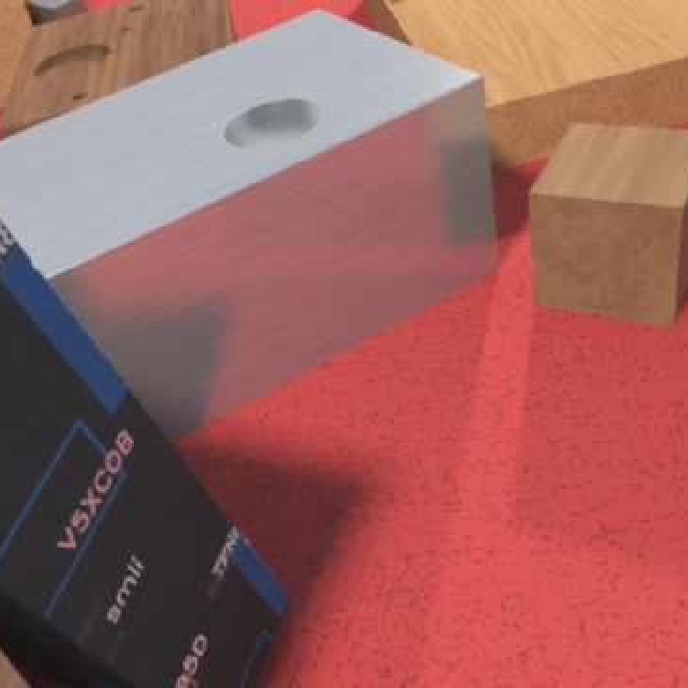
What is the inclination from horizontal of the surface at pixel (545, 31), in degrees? 0 deg
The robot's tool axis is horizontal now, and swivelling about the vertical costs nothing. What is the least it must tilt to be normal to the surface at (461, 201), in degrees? 0 deg
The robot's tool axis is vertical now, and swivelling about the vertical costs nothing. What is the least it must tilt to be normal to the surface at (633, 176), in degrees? 0 deg
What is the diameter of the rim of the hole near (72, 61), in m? 0.031m
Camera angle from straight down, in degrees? 50 deg
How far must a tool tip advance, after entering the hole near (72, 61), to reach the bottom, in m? 0.004m
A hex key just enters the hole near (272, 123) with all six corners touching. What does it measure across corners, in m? 0.026m
